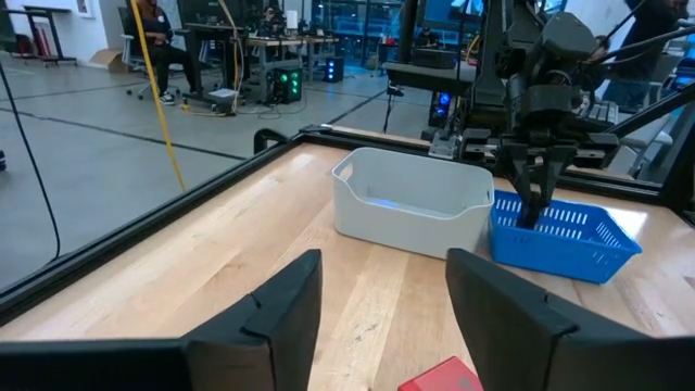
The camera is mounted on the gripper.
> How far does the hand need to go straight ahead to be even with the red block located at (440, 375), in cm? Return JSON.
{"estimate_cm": 9.4}
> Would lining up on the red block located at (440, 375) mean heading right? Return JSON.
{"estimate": true}
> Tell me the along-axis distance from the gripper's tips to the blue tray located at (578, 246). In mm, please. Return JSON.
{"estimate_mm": 246}
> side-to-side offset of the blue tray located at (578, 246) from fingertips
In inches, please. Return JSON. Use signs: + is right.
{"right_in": 9.4}
